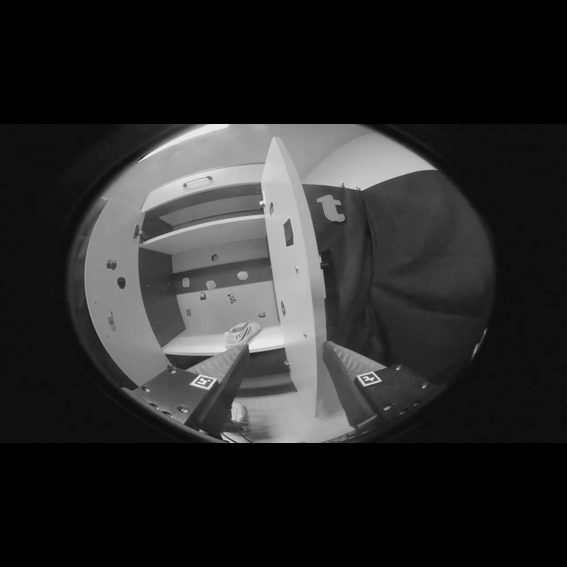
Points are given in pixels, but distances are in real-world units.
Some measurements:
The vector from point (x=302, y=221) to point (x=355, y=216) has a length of 0.95 meters.
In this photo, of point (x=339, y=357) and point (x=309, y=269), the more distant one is point (x=309, y=269).
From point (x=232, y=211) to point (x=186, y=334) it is 0.70 meters.
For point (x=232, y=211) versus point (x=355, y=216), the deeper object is point (x=355, y=216).
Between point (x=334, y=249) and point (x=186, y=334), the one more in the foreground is point (x=186, y=334).
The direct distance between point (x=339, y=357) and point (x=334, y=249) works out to 0.83 meters.
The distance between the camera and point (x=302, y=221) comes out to 0.13 meters.
